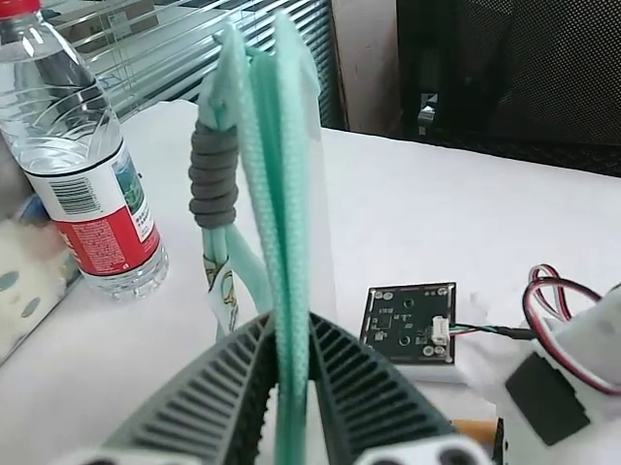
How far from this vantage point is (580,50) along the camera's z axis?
0.563m

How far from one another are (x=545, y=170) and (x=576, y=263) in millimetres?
134

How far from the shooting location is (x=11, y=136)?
0.249m

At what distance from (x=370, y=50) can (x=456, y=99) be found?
44.8 cm

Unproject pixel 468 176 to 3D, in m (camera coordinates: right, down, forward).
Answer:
(0.160, -0.057, 0.448)

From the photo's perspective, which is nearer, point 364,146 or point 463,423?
point 463,423

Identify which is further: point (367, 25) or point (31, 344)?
point (367, 25)

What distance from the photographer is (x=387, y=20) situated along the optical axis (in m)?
1.071

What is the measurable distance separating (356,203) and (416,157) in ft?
0.347

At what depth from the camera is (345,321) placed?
0.320 meters

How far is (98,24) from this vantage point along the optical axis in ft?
1.892

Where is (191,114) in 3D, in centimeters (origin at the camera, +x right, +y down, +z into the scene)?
(-16.4, -16.2, 60.2)

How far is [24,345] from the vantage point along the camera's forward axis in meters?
0.320

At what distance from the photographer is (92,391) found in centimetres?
28.9

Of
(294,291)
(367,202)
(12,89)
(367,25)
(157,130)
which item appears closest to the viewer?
(294,291)

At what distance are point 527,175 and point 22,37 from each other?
0.429 m

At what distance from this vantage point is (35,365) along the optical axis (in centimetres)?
30.7
